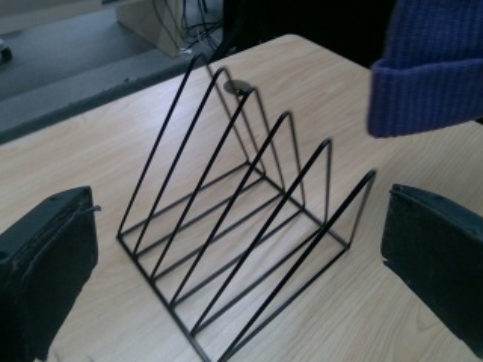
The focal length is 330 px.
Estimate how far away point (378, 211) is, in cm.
39.0
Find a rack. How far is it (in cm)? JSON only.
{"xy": [231, 245], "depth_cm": 34.5}
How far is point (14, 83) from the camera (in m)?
1.469
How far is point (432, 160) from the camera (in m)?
0.459
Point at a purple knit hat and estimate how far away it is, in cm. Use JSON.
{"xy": [449, 70], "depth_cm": 23.4}
